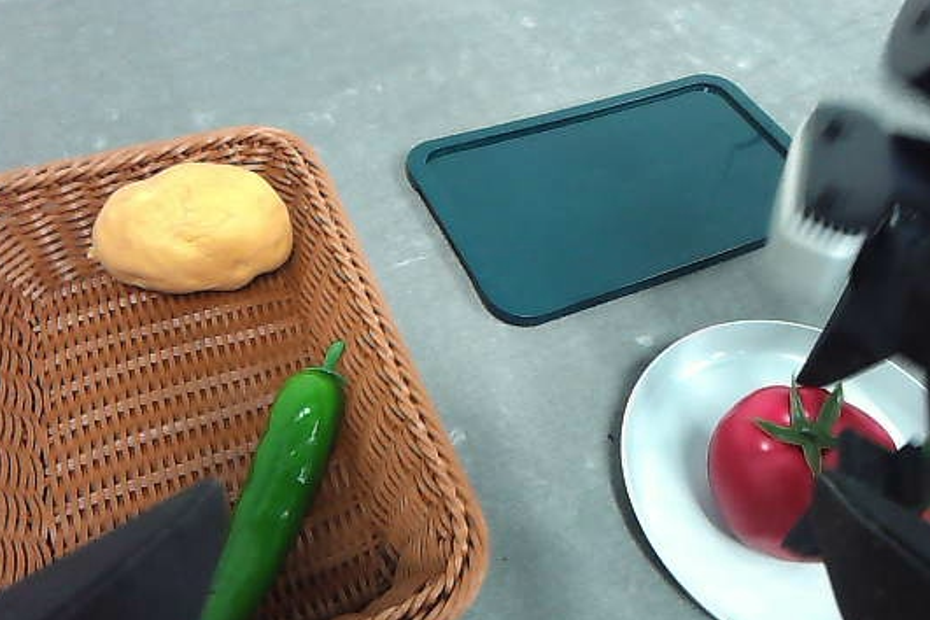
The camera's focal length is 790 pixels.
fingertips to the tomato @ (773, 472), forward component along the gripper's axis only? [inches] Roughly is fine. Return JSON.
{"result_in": 8}

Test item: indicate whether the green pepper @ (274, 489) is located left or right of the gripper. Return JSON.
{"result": "left"}

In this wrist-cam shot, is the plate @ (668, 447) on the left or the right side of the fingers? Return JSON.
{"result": "right"}

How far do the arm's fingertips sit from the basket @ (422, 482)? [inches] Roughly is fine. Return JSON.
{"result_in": 8}

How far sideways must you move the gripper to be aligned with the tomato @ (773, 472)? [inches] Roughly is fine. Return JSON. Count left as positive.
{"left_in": -4}

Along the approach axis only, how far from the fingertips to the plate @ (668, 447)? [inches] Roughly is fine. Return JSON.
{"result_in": 10}

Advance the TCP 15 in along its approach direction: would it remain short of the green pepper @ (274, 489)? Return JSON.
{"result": false}

